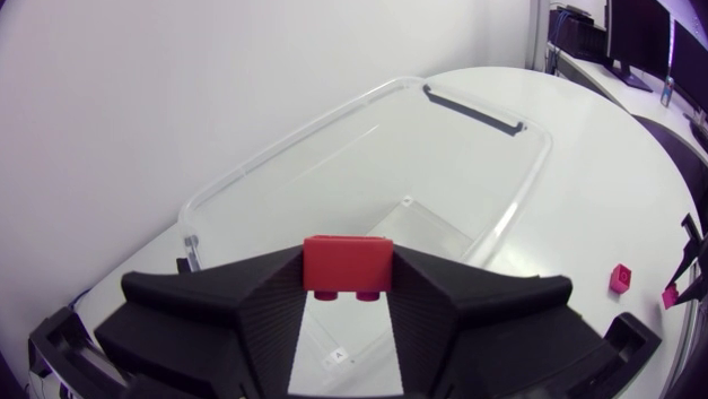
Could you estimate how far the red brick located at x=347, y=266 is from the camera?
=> approximately 9.4 cm
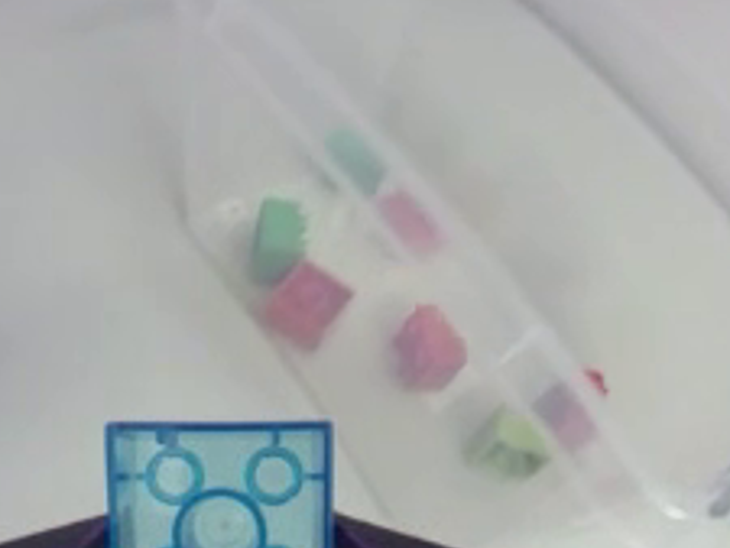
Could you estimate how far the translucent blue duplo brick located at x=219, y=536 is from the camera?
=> approximately 9.2 cm
